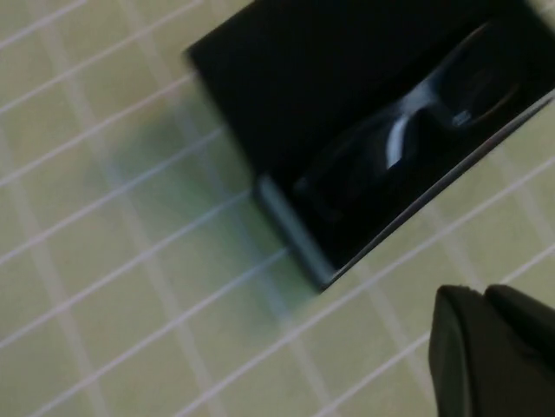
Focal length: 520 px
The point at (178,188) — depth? 0.305 m
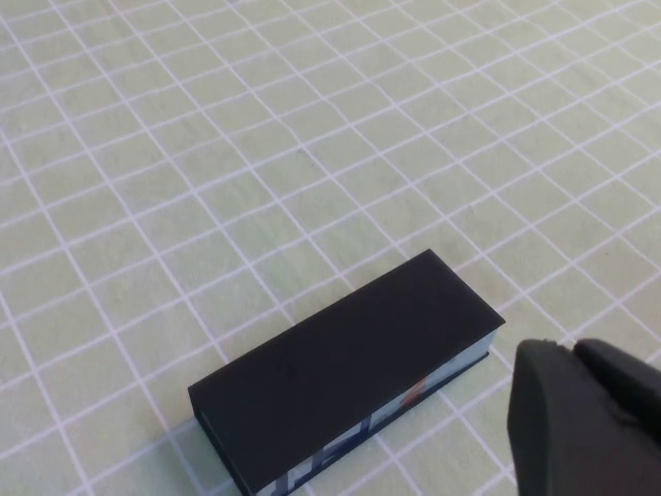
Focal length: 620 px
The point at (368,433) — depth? 0.323 m
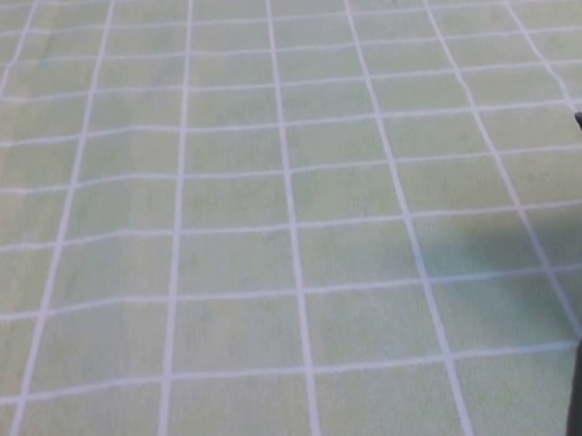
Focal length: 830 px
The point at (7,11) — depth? 0.552 m
